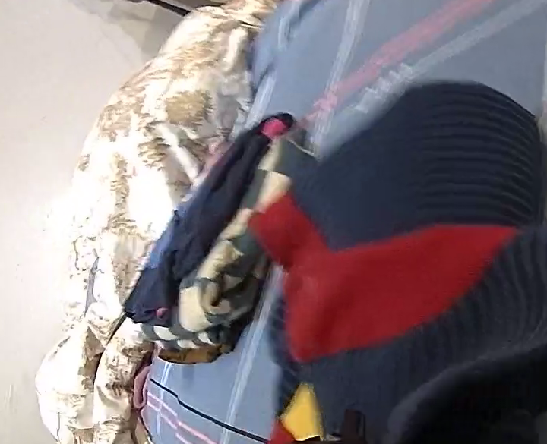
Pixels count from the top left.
From where the picture was taken, the point at (x=6, y=207) is about 118.1 cm away.
From the viewpoint of this photo, the point at (x=28, y=347) is 116.2 cm away.
When the point at (x=264, y=142) and the point at (x=93, y=414) are compared by distance to the camera, the closer is the point at (x=264, y=142).
From the viewpoint of this photo, the point at (x=50, y=226) is 120.7 cm away.
The camera's distance to the point at (x=175, y=130) comes out to 92.1 cm.
The straight-line distance between the point at (x=28, y=347) and the point at (x=264, y=142) is 85.9 cm.
The depth at the point at (x=154, y=199) is 92.0 cm.
